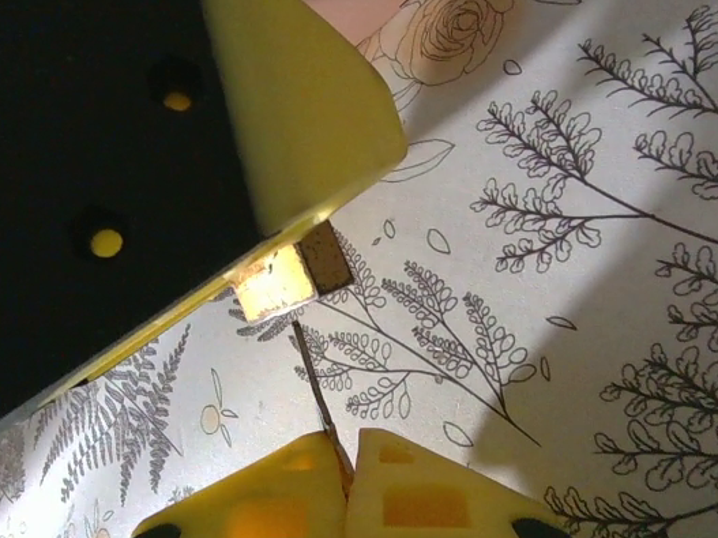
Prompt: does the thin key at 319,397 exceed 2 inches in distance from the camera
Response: yes

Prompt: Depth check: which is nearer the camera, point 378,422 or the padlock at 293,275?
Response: padlock at 293,275

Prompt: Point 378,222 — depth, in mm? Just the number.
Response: 119

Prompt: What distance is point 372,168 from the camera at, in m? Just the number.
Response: 0.072

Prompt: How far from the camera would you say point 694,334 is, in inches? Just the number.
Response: 3.0

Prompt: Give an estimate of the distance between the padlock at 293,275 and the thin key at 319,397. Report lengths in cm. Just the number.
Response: 4.1

